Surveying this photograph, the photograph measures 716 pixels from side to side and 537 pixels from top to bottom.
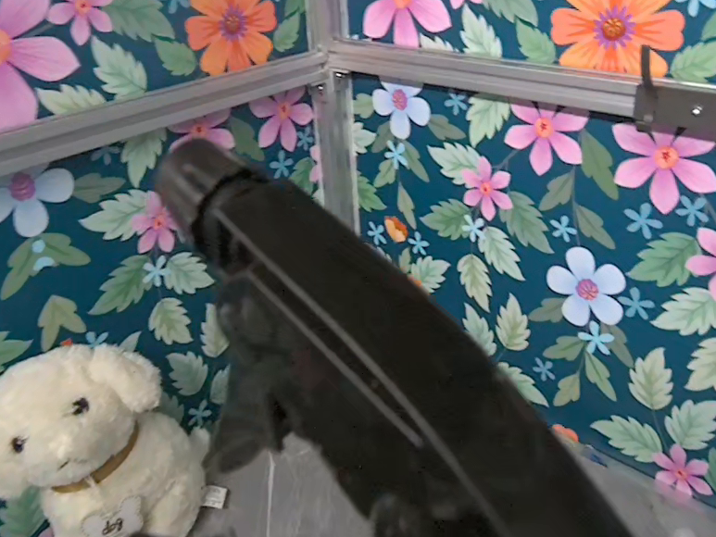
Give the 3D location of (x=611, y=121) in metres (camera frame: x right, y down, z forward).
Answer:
(0.249, -0.135, 0.597)

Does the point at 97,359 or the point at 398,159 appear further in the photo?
the point at 398,159

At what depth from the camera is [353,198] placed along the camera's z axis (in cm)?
87.6

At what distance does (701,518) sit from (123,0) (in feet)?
2.41

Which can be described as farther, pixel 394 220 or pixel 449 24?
pixel 394 220

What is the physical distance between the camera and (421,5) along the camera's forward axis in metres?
0.68

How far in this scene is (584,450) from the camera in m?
0.72

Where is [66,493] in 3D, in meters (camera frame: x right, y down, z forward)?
(-0.268, 0.192, 0.596)

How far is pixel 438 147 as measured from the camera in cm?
74.4

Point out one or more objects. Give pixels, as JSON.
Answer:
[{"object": "nozzle", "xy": [412, 413]}]

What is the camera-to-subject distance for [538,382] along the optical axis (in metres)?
0.78

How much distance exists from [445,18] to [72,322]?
0.49m

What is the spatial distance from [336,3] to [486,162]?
0.26 meters

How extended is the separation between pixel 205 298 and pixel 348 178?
0.25m

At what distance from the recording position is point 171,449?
640 millimetres

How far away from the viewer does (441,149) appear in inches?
29.25

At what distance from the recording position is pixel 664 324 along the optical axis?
0.64 meters
